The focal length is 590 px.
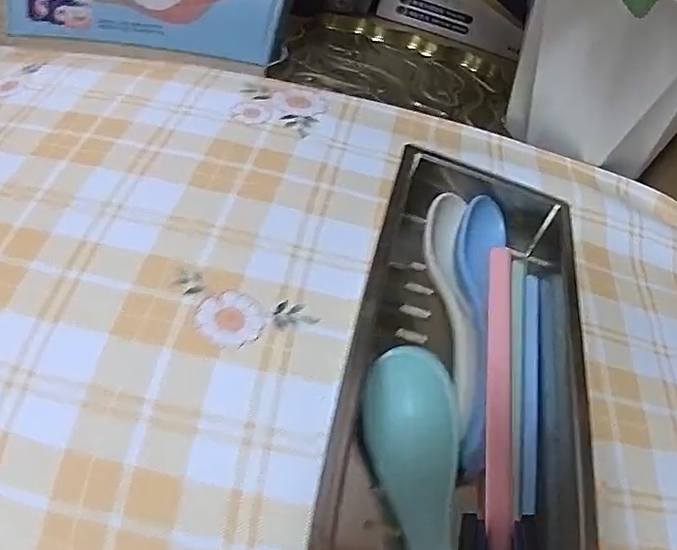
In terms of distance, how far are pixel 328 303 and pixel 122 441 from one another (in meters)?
0.113

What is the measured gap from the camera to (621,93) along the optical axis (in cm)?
35.9

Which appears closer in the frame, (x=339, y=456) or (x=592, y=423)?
(x=339, y=456)

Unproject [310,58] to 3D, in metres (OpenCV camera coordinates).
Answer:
(-0.033, -0.192, 0.499)

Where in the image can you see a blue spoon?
[482,243]

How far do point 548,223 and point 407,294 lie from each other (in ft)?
0.302

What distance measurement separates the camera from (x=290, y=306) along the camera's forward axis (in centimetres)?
26.6

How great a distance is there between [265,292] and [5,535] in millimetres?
154

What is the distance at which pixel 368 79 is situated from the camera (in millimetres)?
496

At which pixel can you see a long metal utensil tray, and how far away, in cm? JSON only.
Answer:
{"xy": [569, 340], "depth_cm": 23.2}

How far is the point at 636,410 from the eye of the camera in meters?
0.264

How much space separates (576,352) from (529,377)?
0.023 m

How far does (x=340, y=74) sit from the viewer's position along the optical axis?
0.489 meters

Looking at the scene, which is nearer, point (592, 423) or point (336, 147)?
point (592, 423)

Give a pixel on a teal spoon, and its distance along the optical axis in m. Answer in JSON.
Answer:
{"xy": [410, 442], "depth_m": 0.211}

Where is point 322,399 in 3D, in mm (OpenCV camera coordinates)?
(-7, 50, 235)

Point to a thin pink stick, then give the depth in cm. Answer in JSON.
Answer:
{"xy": [498, 414], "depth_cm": 13.6}

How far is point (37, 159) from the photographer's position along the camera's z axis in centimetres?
30.5

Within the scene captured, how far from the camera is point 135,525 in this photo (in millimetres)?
184

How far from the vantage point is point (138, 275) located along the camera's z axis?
0.857 feet

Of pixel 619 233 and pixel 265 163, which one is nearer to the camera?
pixel 265 163
